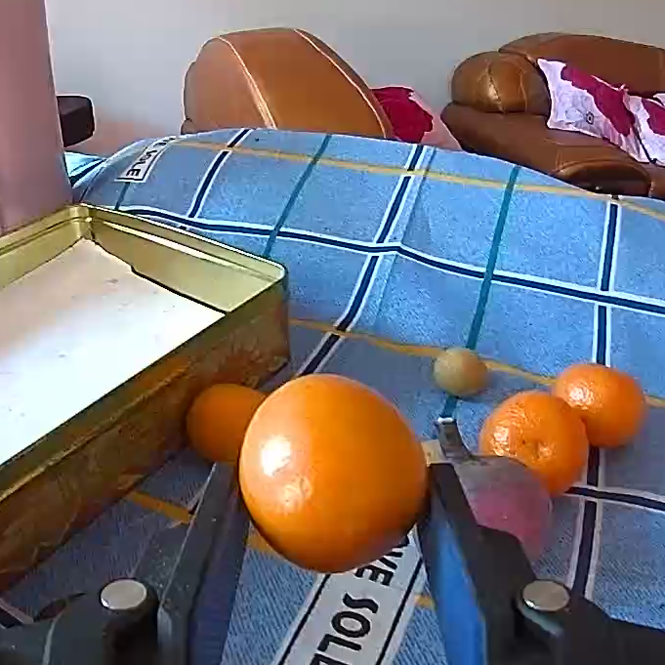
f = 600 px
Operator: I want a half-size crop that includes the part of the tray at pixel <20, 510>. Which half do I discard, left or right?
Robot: right
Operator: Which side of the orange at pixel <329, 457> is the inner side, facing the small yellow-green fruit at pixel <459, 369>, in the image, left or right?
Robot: right
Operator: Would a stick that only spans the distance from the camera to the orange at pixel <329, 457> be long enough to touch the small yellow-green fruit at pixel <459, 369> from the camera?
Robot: no
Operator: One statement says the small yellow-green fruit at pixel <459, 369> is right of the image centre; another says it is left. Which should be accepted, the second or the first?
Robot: the first
